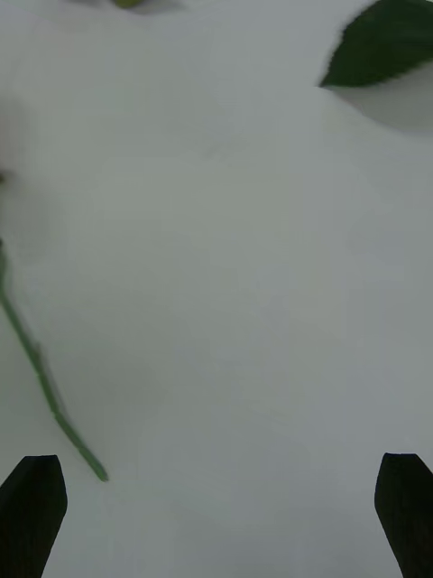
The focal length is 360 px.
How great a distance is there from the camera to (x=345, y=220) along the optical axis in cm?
25.5

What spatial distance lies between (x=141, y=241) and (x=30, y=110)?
138 millimetres

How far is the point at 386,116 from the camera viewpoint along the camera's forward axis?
0.830ft

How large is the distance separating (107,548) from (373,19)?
43.5 centimetres

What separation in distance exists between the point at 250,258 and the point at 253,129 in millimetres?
96

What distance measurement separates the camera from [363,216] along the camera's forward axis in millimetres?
254

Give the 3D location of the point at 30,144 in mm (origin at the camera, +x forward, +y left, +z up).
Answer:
(275, 142, 114)

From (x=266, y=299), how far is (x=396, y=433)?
0.13 m

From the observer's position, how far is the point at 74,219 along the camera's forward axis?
271 mm

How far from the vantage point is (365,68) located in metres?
0.24

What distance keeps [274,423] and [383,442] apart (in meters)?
0.08

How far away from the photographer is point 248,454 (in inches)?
10.16

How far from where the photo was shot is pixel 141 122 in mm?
268

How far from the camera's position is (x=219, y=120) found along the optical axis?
0.864 feet

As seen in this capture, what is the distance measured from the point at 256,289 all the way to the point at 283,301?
0.070ft

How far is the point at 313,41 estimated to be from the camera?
0.846ft

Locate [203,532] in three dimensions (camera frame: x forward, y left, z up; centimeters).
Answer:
(26.0, 0.6, -17.9)

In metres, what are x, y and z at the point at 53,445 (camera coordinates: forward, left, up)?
(0.270, 0.121, -0.119)
